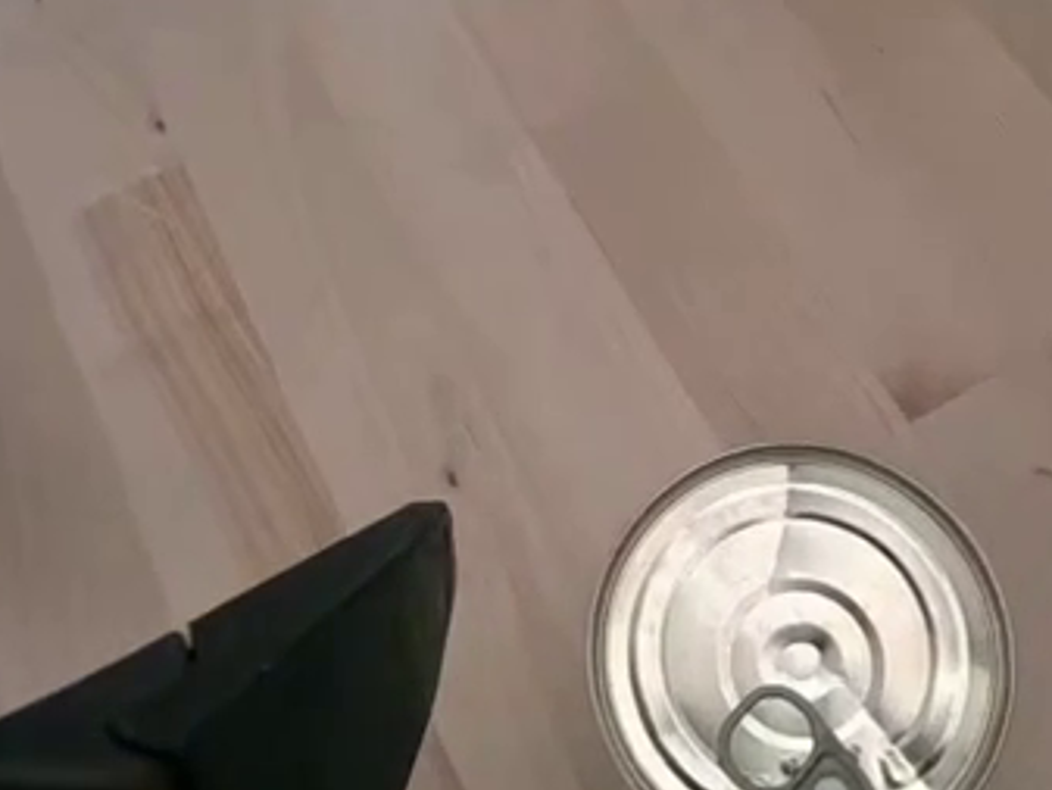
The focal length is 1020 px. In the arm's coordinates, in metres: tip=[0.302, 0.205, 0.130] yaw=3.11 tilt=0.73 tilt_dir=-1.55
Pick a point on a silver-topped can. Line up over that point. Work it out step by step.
Silver-topped can: at (800, 654)
Spot straight below the gripper: (747, 652)
Error right in the picture ~ 0.011 m
Error up in the picture ~ -0.001 m
Picture right, in the arm's axes = (cos(yaw), sin(yaw)) = (cos(3.11), sin(3.11)) = (-1.000, 0.032)
Picture up, in the arm's axes = (-sin(yaw), cos(yaw)) = (-0.032, -1.000)
Move = error right * picture right + error up * picture up = 0.011 * (-1.000, 0.032) + (-0.001) * (-0.032, -1.000) = (-0.011, 0.001) m
New position = tip + move = (0.302, 0.205) + (-0.011, 0.001) = (0.291, 0.206) m
Distance to move = sqrt((-0.011)**2 + 0.001**2) = 0.011 m
Lined up already (within 0.02 m)? 0.011 < 0.02, so yes
